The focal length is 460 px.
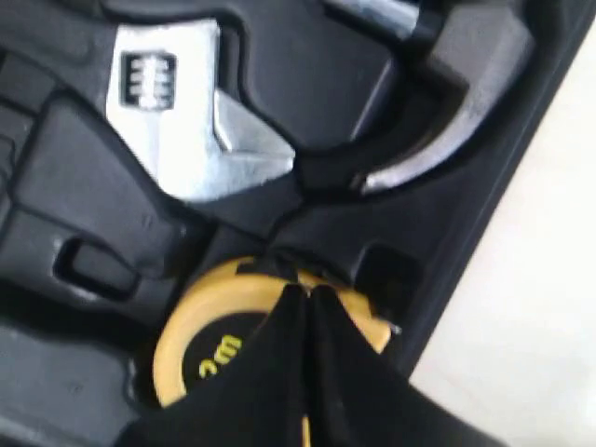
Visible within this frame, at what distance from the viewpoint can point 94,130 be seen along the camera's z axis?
0.411 feet

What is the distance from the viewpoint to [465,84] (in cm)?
13.0

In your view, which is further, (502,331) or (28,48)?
(502,331)

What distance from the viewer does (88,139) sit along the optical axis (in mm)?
125

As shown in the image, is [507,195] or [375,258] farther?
[507,195]

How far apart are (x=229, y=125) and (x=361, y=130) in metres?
0.038

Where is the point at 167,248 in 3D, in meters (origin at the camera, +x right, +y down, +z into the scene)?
(-0.037, 0.012, 0.130)

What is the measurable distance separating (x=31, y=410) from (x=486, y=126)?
15.1 centimetres

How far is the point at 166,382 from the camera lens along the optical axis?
12.9 centimetres

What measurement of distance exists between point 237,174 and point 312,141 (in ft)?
0.077

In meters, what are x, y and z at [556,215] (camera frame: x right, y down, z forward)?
(0.092, 0.004, 0.165)

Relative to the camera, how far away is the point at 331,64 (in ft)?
0.425

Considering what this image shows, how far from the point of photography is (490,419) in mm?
171

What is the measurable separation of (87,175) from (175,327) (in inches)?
1.89

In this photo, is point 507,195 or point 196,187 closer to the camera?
point 196,187

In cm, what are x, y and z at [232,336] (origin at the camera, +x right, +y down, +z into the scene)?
(-1.8, 3.6, 12.6)

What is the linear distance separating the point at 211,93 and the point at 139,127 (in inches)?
0.87

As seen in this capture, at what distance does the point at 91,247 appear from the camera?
0.490 feet

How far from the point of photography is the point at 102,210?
5.00 inches

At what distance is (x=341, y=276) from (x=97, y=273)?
3.14 inches

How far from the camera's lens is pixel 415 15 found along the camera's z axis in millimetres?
130
